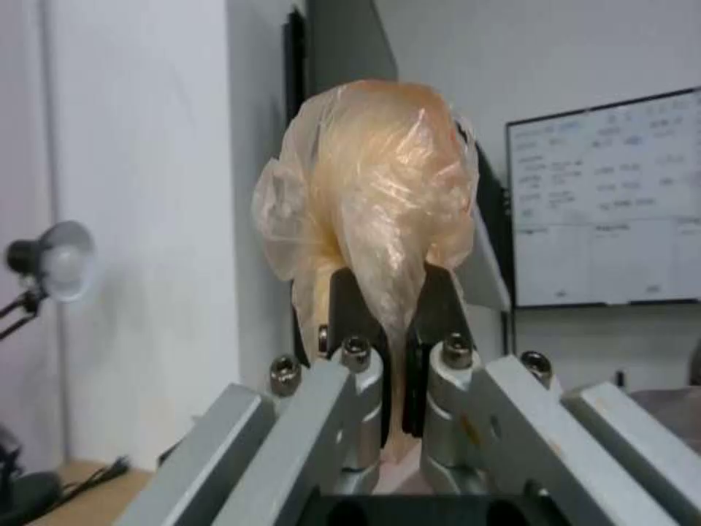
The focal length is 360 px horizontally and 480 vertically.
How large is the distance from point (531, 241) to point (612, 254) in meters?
0.50

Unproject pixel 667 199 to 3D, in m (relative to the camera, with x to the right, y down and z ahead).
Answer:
(2.021, -0.299, 2.246)

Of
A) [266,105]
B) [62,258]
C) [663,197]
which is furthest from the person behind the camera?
[663,197]

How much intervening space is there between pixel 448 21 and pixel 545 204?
49.64 inches

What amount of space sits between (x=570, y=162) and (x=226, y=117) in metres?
2.38

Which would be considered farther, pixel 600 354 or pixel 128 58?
pixel 600 354

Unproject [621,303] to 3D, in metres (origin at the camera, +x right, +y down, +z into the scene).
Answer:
(1.778, 0.205, 2.310)

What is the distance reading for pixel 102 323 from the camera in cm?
88.5

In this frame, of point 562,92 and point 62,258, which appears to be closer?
point 62,258

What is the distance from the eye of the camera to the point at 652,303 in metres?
2.27

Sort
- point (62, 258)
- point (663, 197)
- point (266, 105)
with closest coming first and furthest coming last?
point (62, 258) < point (266, 105) < point (663, 197)

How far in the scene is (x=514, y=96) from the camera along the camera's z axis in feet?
8.40

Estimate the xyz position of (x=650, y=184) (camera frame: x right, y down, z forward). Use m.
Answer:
(1.923, -0.372, 2.261)

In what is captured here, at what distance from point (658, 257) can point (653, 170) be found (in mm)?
420

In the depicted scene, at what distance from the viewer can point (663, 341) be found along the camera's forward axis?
2.39m

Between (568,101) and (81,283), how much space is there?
2826 mm

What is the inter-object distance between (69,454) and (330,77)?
39.04 inches

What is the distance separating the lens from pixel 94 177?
87.4 cm

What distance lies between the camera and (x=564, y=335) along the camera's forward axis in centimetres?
256.2

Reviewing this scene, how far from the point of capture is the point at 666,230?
7.434ft

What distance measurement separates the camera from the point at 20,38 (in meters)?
0.91

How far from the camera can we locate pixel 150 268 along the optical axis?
0.84m

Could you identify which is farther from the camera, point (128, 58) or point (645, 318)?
point (645, 318)
